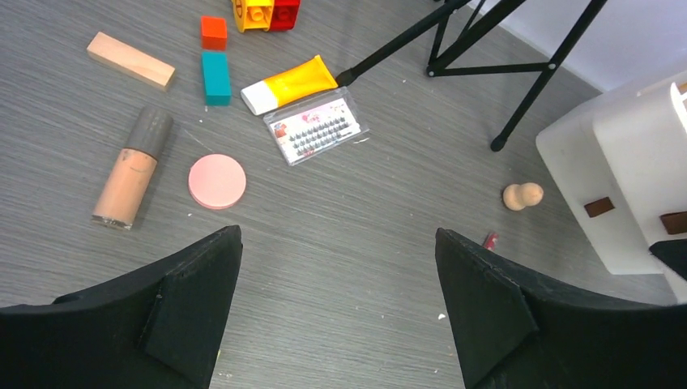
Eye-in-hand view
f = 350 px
Query: If the robot grabbed at the view's centre and missed the pink round compact, on which side of the pink round compact did that attempt land, right or left?
[A] right
[B] left
Result: A
Query: Tap the tan bottle at (127, 182) on its left side, camera view. Does the tan bottle at (127, 182) end up closer or farther, relative to the yellow tube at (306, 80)?
[A] farther
[B] closer
Result: B
Query: In the camera's image, would moving the tan bottle at (127, 182) straight to the left head it toward the yellow tube?
[A] yes
[B] no
Result: B
Query: If the photo were rotated a quarter turn counterclockwise, would the pink round compact end up nearer the top or bottom?
[A] top
[B] bottom
Result: B
